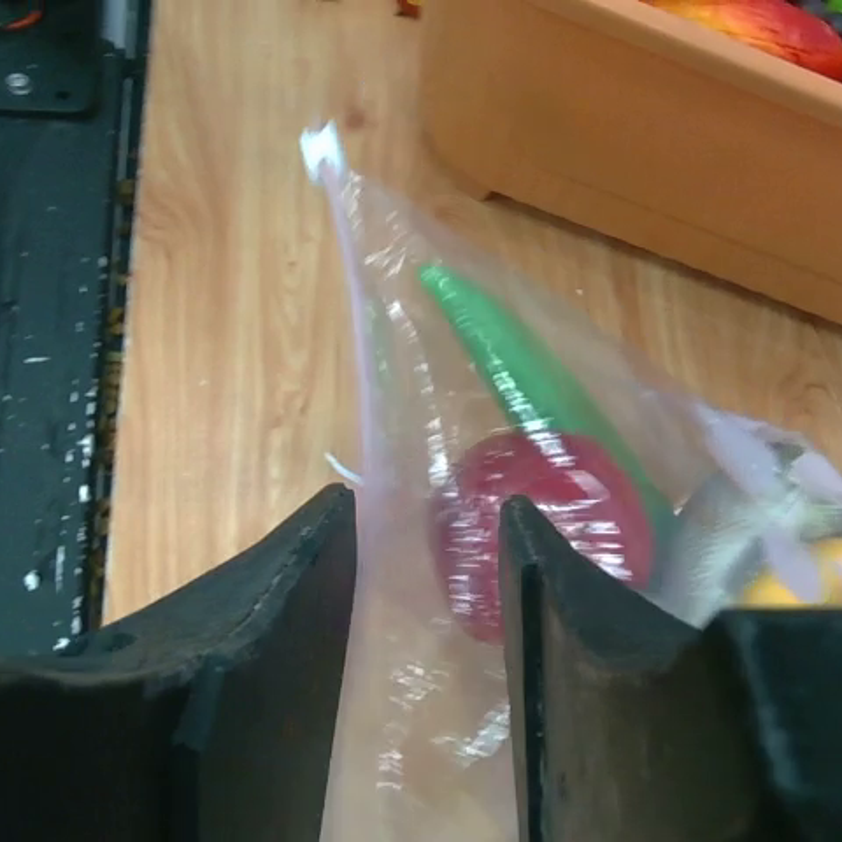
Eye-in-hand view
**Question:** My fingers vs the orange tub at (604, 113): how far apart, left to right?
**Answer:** 6.7 centimeters right

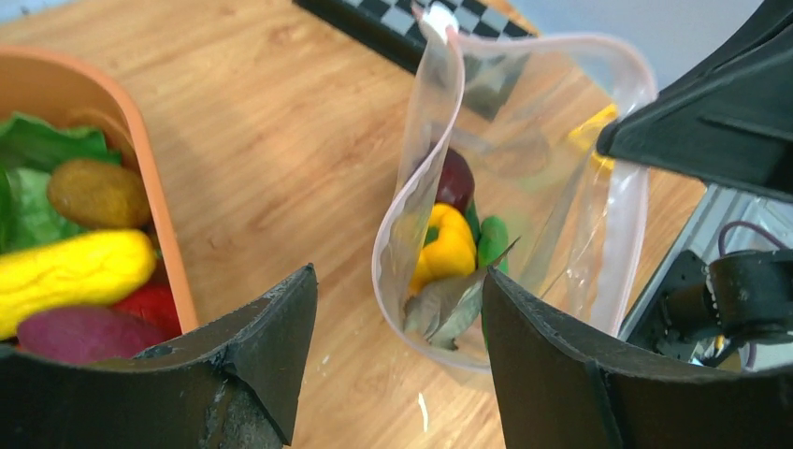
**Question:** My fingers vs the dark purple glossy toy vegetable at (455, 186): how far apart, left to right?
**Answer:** 4.9 centimeters right

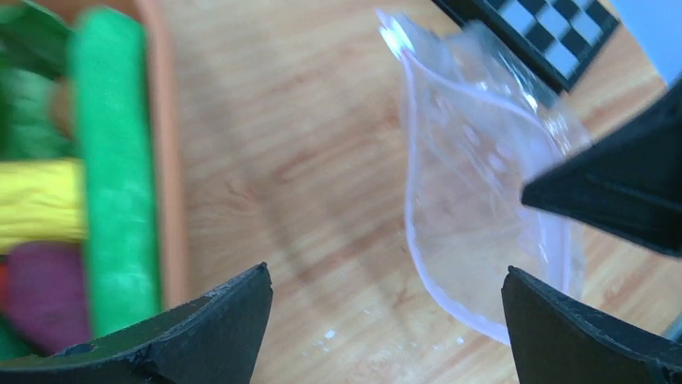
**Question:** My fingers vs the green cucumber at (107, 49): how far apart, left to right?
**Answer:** 13.4 centimeters left

